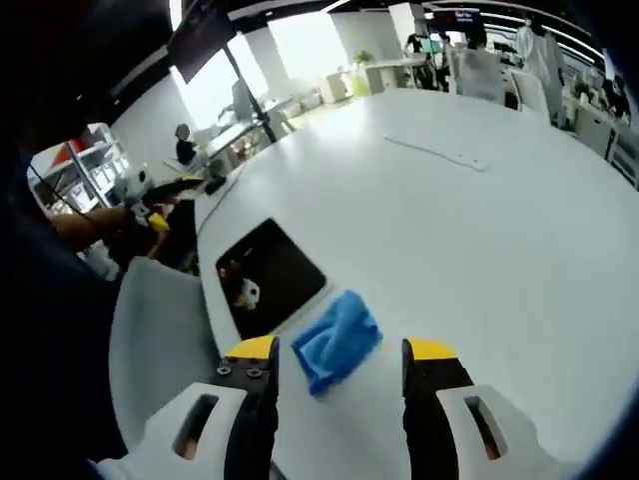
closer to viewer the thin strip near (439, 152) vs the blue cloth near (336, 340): blue cloth
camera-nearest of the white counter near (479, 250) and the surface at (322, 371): surface at (322, 371)
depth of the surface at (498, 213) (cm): 26.9
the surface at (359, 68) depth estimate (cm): 280.8
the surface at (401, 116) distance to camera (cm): 61.0
